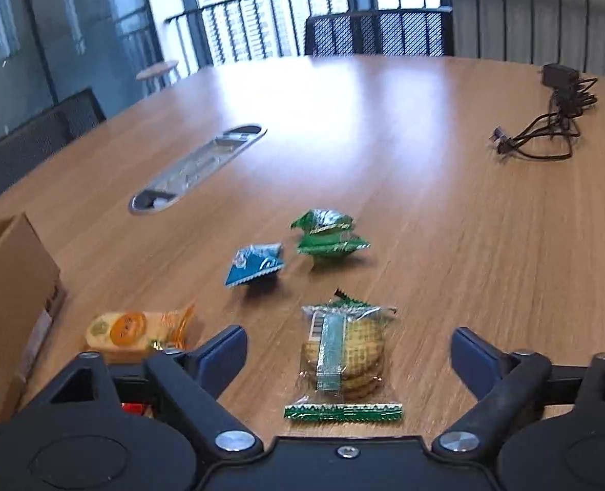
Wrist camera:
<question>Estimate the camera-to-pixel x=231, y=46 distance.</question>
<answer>210.9 cm</answer>
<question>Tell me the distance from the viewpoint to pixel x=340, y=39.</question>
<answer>102.5 cm</answer>
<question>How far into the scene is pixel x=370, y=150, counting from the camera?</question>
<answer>45.2 cm</answer>
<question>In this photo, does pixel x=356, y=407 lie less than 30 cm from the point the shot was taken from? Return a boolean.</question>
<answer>true</answer>
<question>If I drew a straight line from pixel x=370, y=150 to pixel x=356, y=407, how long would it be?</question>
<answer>33.1 cm</answer>
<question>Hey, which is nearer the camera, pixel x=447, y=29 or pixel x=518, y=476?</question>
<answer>pixel x=518, y=476</answer>
